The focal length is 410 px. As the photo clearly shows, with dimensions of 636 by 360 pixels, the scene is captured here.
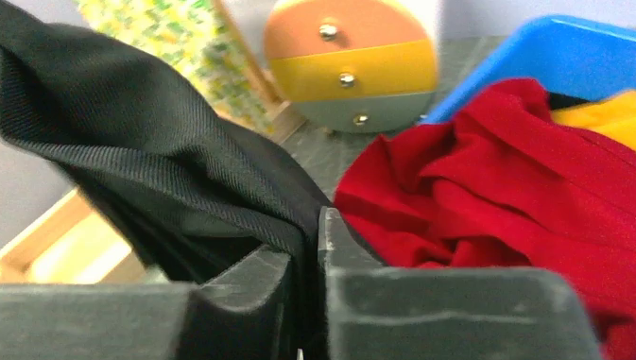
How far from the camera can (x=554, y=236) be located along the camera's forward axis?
32.5 cm

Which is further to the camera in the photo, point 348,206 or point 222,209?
point 348,206

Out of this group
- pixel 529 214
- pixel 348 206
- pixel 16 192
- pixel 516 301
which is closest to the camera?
pixel 516 301

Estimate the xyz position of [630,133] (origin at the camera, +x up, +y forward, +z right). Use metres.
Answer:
(0.045, 0.383, 0.306)

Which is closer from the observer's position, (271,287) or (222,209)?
(271,287)

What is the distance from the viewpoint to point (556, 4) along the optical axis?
606 millimetres

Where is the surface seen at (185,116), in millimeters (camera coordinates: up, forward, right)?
(19, 123, -39)

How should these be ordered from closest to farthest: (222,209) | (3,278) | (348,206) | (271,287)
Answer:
(271,287), (222,209), (348,206), (3,278)

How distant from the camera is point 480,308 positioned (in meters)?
0.032

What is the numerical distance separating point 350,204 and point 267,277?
322 millimetres

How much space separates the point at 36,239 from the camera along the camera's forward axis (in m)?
0.743

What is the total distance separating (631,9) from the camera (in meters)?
0.574

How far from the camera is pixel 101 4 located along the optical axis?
1.851ft

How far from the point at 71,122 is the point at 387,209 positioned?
30.8cm

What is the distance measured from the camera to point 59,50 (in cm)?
12.3

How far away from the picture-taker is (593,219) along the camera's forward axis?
317mm

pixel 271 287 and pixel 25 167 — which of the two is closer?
pixel 271 287

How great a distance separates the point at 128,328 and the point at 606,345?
0.353m

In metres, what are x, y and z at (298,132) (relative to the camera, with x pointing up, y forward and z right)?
(0.082, 0.712, -0.034)

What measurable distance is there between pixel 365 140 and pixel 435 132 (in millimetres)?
218

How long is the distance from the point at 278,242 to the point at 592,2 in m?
0.699

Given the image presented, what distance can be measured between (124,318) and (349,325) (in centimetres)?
1.8

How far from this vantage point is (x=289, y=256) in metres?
0.096
